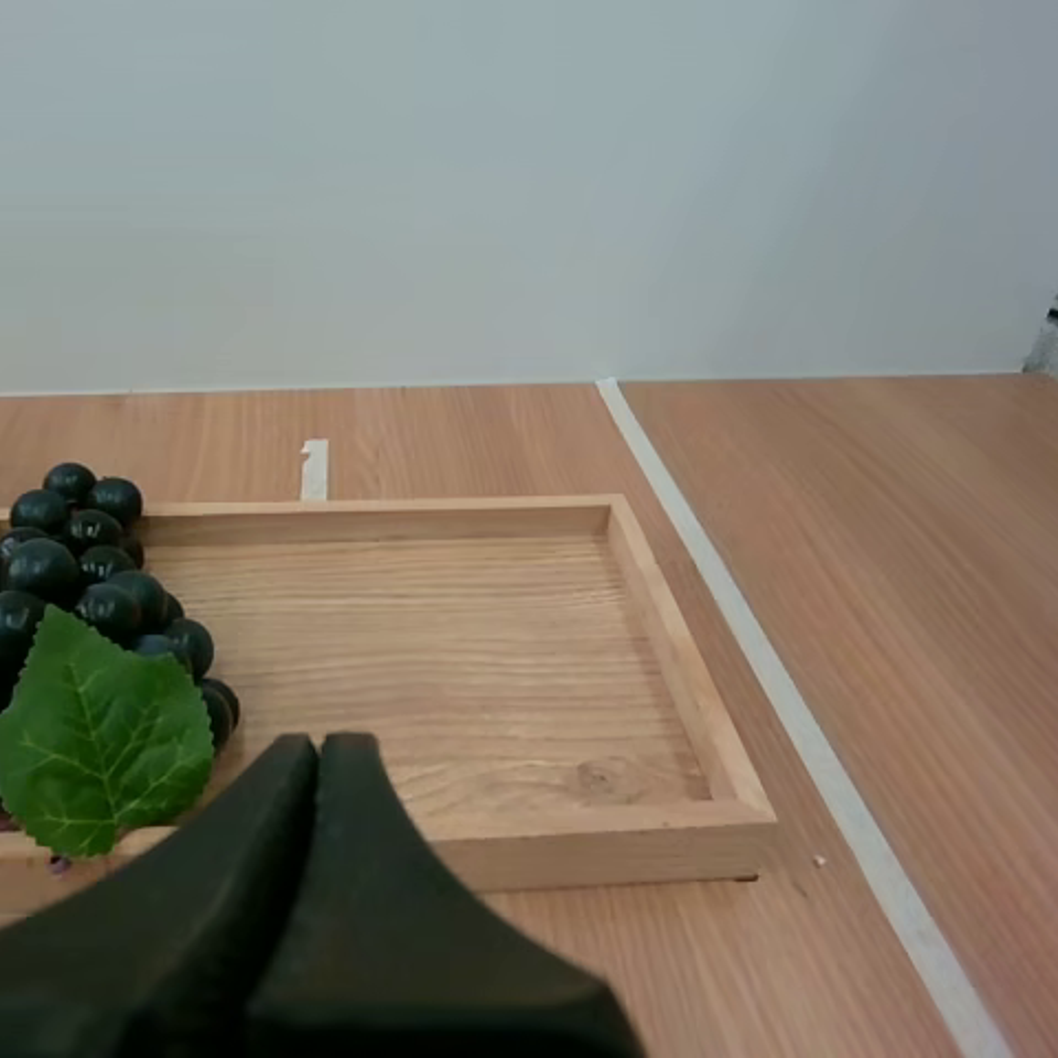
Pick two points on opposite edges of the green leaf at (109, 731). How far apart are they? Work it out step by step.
Physical size: about 5.1 cm
Edge pixels: (50, 852), (145, 658)
Apparent size = sqrt((145 - 50)^2 + (852 - 658)^2) = 216 px
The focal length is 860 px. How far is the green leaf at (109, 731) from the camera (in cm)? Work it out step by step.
Depth = focal length * physical size / apparent size = 860 * 5.1 / 216 = 20.3 cm
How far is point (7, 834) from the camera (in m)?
0.221
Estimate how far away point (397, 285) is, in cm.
45.6
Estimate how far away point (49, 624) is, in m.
0.218
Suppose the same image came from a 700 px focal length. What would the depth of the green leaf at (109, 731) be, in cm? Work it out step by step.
Depth = focal length * physical size / apparent size = 700 * 5.1 / 216 = 16.5 cm
